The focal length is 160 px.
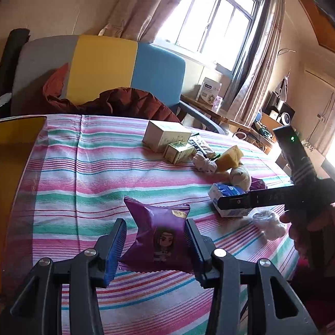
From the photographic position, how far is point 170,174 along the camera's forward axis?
0.280 meters

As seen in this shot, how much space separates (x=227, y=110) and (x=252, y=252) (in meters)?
1.762

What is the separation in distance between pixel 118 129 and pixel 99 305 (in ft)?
1.163

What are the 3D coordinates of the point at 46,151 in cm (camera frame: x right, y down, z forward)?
(-20.2, -3.2, 20.9)

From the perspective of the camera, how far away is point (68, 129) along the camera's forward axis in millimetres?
284

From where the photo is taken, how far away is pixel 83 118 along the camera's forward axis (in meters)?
0.367

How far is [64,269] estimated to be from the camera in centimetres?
5.6

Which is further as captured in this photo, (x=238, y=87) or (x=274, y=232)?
(x=238, y=87)

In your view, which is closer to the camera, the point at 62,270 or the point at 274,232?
the point at 62,270

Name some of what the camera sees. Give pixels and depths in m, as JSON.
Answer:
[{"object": "purple snack packet", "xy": [158, 237], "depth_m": 0.091}, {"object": "striped worktop", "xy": [86, 186], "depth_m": 0.191}]

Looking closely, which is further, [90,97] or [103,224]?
[90,97]

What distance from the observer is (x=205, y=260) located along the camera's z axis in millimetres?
70

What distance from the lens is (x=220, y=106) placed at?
1.578 meters

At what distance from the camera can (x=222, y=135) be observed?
0.662 meters

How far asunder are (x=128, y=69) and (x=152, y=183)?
0.865m

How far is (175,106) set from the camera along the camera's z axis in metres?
1.069

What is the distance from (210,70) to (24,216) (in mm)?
1728

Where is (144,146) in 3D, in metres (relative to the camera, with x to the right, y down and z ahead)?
(-0.048, -0.045, 0.330)
